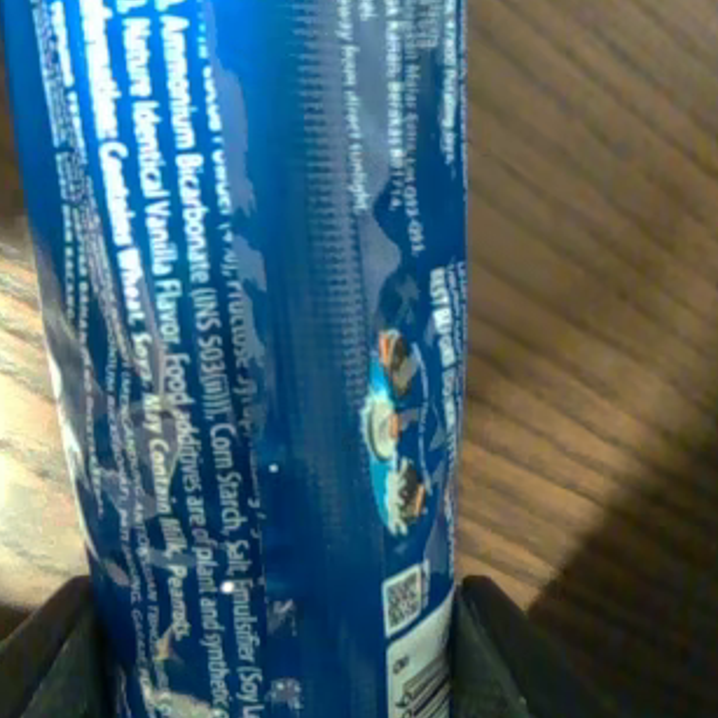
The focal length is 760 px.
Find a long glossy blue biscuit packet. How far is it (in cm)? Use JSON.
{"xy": [237, 54], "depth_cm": 6.1}
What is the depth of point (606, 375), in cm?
12.5
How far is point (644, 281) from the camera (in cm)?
12.2
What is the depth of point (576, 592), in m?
0.14
